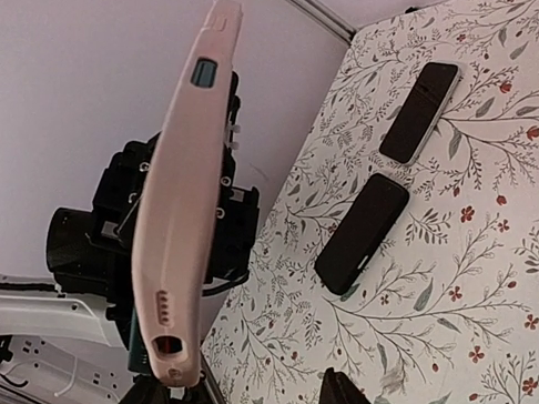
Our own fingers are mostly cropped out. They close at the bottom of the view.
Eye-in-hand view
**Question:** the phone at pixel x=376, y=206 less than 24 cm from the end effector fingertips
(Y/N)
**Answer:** N.

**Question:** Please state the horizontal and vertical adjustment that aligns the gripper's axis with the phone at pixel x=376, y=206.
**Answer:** 16.6 cm to the right; 10.3 cm down.

